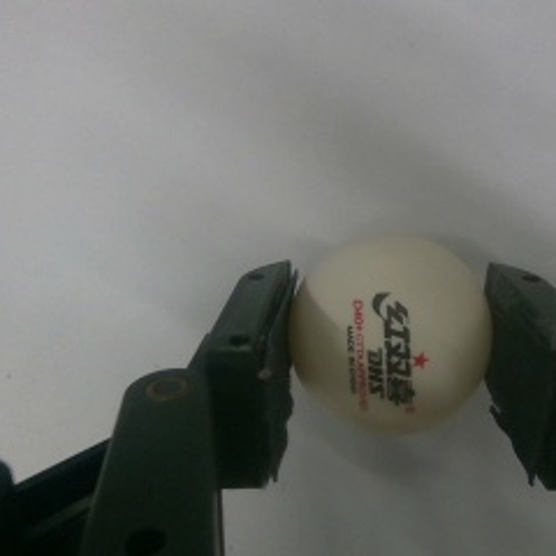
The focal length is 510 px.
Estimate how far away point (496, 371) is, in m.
0.08
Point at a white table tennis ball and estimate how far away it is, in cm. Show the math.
Location: (390, 323)
Edges: (390, 237), (390, 432)
Size in the image = 432 - 237 = 195 px
Physical size ≈ 3.0 cm
Distance = focal length × physical size / size in the image = 510 × 3.0 / 195 = 7.8 cm
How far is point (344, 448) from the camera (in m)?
0.12
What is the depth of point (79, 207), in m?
0.13
